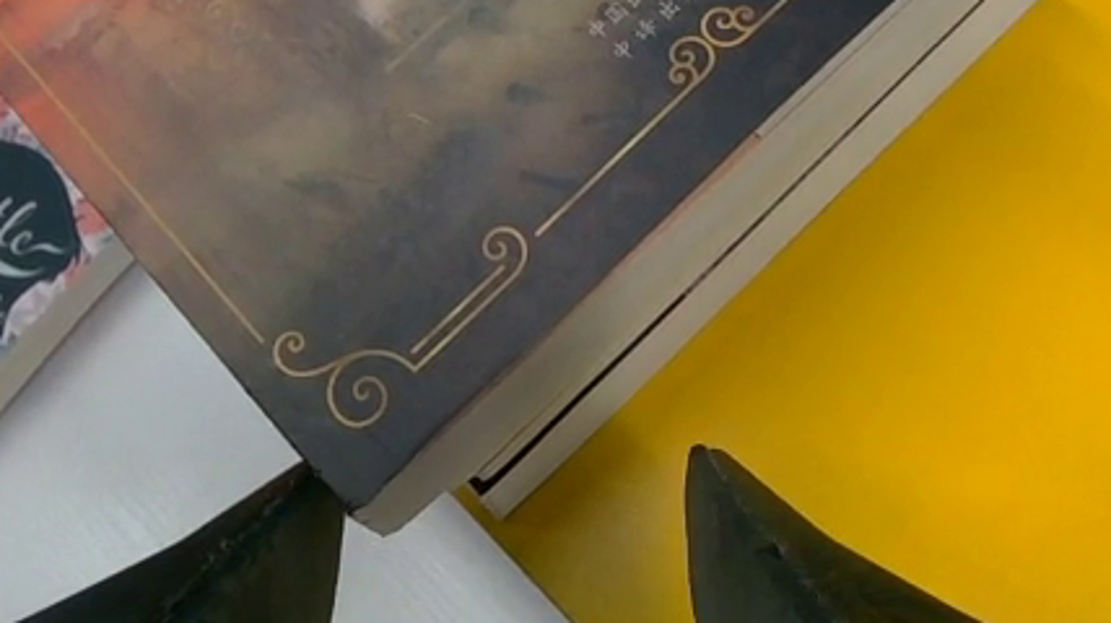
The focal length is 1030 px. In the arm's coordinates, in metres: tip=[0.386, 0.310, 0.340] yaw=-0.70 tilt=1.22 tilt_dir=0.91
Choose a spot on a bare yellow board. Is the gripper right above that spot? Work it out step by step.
Bare yellow board: pixel (1057, 367)
Going straight down, the gripper lands at: (511, 474)
Offset right in the picture ≈ 0.091 m
Offset up in the picture ≈ 0.023 m
Picture right, in the arm's axes = (cos(yaw), sin(yaw)) = (cos(-0.70), sin(-0.70)) = (0.765, -0.644)
Picture up, in the arm's axes = (-sin(yaw), cos(yaw)) = (0.644, 0.765)
Move = offset right × picture right + offset up × picture up = 0.091 × (0.765, -0.644) + 0.023 × (0.644, 0.765) = (0.084, -0.041) m
Goal = tip + move = (0.386, 0.310) + (0.084, -0.041) = (0.470, 0.269) m
Distance to move = √(0.084² + (-0.041)²) = 0.093 m
Lined up (within 0.02 m)? 0.093 ≥ 0.02, so no
